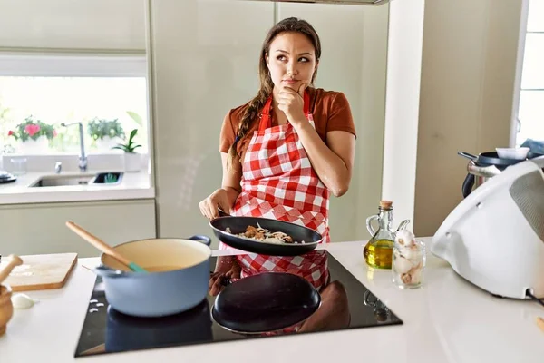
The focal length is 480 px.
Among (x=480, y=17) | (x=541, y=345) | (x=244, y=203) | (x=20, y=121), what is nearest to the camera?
(x=541, y=345)

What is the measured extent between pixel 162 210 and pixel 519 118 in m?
1.57

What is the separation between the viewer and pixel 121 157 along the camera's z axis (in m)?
2.53

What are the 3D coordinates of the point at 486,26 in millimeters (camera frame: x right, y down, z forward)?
(751, -542, 1678)

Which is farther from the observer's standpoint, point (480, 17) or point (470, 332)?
point (480, 17)

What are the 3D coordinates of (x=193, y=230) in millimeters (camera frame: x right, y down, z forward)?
(-337, 208, 2057)

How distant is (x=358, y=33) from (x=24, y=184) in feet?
5.36

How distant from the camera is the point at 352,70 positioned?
211 centimetres

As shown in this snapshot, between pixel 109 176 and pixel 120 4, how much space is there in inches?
31.8

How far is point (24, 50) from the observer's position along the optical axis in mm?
1942

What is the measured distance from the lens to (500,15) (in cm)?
167

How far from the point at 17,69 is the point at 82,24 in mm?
454

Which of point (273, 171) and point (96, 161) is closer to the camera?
point (273, 171)

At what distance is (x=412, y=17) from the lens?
1.77m

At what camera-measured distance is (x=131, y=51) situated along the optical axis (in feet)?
6.55

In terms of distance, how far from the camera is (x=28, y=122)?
2.51 meters

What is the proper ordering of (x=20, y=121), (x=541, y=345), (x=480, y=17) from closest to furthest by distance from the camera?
1. (x=541, y=345)
2. (x=480, y=17)
3. (x=20, y=121)

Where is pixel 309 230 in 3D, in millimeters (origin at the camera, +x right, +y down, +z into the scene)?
(84, 108, 1068)

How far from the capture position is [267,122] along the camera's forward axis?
1424mm

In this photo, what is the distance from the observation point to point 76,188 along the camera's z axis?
6.57 feet

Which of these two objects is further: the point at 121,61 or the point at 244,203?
the point at 121,61

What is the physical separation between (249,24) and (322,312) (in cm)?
152

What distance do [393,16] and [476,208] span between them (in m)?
1.30
